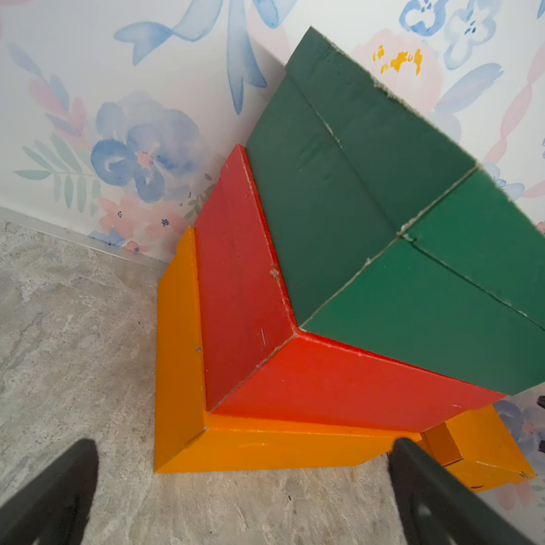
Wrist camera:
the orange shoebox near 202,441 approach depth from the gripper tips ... 0.112 metres
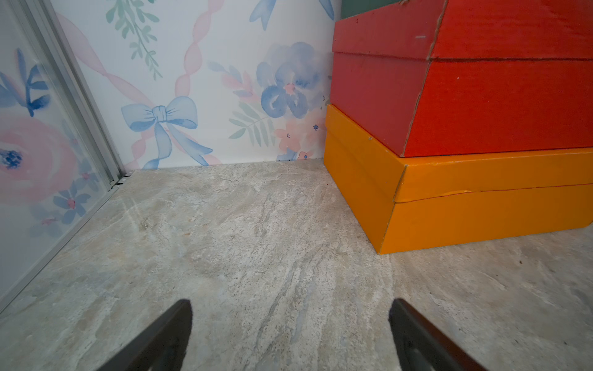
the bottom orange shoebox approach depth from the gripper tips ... 0.126 metres
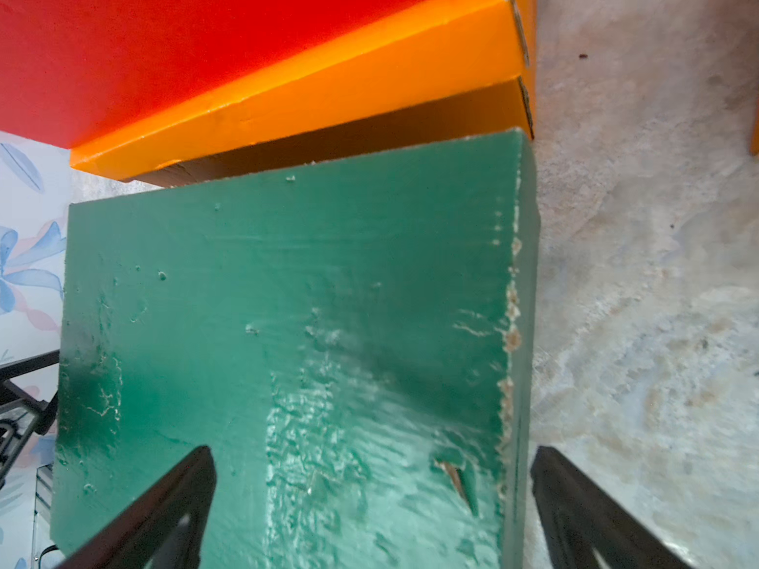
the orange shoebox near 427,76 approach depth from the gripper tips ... 0.099 metres
